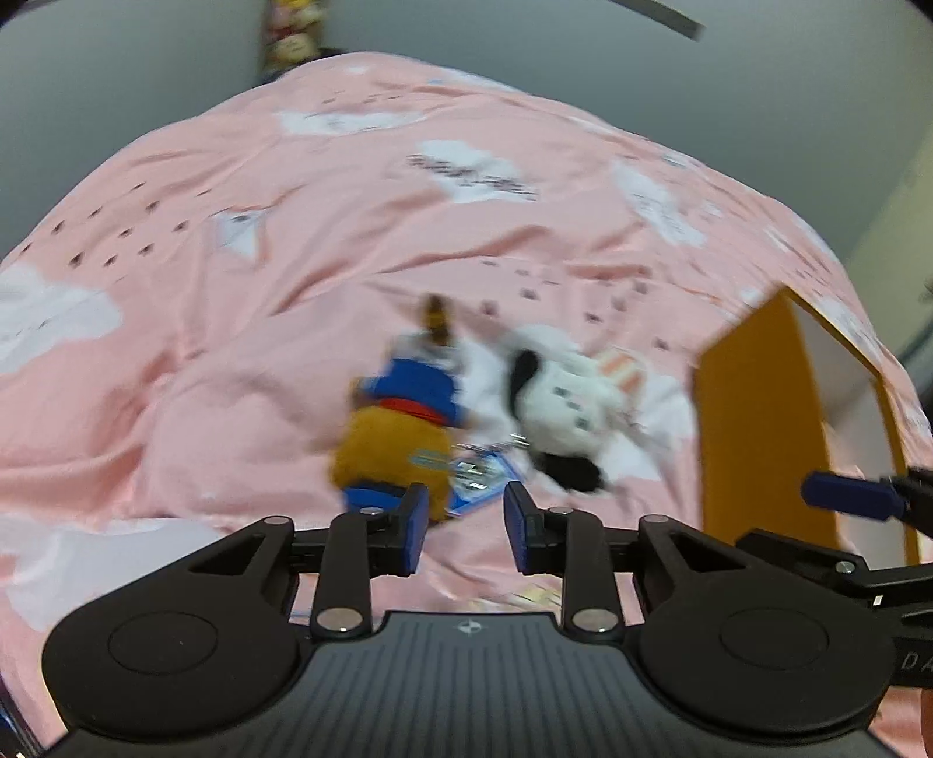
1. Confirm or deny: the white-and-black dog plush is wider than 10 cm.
No
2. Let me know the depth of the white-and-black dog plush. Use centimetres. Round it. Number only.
31
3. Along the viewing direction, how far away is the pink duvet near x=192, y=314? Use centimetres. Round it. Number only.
29
